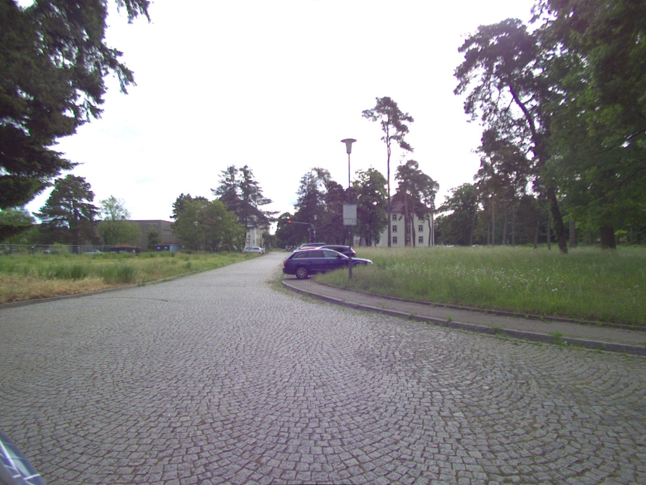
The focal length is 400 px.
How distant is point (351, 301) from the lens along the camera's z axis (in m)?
11.9

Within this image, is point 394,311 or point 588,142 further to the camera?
point 588,142

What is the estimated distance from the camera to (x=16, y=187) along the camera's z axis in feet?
39.7

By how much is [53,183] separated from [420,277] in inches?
515

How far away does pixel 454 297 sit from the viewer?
1040cm

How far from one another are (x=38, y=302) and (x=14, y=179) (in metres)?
4.28

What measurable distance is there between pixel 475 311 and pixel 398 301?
239 centimetres

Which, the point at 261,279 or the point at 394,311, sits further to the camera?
the point at 261,279

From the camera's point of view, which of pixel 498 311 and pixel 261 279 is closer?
pixel 498 311

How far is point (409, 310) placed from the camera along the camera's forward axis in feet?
32.8

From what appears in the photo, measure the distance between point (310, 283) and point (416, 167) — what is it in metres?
67.1

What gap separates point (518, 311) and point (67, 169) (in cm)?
1425

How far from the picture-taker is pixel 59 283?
16.1 metres

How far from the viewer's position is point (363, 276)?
14.5 m

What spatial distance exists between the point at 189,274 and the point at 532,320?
71.2 ft

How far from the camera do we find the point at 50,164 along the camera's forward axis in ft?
43.6

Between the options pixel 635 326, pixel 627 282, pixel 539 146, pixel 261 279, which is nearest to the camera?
pixel 635 326

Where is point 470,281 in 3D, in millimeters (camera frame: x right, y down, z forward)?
(4085, 1040, 11147)

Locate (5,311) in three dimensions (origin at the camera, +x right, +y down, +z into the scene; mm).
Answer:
(-9023, 1903, 11350)

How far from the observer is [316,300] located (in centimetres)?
1261

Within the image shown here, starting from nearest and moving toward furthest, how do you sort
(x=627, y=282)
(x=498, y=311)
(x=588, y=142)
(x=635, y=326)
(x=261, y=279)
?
(x=635, y=326) → (x=498, y=311) → (x=627, y=282) → (x=588, y=142) → (x=261, y=279)

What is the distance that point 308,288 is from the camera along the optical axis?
15.6m

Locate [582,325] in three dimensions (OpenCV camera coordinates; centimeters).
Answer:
(493, 152, 772)
